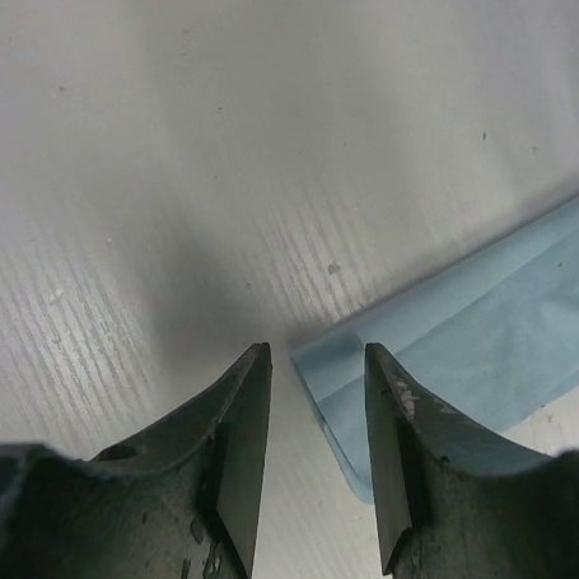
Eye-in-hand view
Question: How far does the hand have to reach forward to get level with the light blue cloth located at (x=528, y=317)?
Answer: 2.6 centimetres.

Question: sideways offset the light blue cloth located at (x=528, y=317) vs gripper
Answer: 7.7 centimetres to the right.

